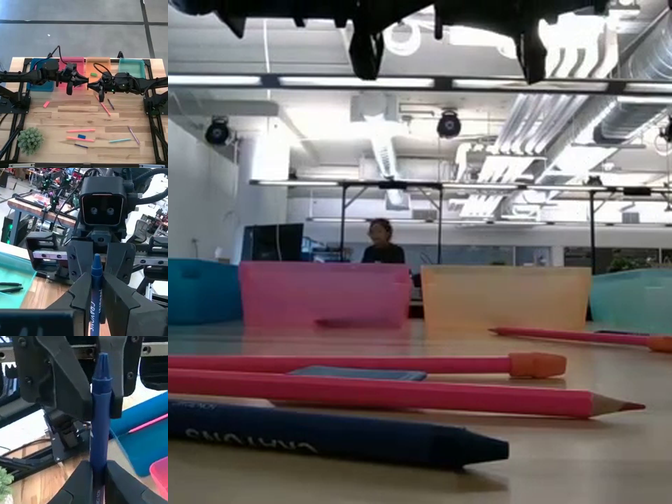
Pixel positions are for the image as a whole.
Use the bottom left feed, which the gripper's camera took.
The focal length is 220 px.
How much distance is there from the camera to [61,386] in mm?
115

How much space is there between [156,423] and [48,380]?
51.5 centimetres

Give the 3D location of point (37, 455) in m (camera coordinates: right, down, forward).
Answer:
(-0.137, 0.105, 0.648)

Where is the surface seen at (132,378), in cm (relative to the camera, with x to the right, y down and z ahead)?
(2.9, -2.5, 13.6)

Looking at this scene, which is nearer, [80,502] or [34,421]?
[80,502]

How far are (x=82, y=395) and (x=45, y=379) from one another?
2.21 inches

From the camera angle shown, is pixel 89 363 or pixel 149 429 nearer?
pixel 89 363

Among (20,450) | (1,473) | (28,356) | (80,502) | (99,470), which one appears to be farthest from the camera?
(20,450)

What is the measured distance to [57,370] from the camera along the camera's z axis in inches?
4.55

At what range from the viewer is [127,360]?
5.23 inches

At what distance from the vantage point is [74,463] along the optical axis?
59.2 centimetres

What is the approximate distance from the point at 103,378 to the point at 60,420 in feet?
1.55

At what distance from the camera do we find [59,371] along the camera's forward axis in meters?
0.11

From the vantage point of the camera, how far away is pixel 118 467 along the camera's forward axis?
0.10 m

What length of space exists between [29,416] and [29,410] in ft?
0.10

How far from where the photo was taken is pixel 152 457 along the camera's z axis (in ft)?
1.45

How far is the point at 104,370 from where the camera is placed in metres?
0.09
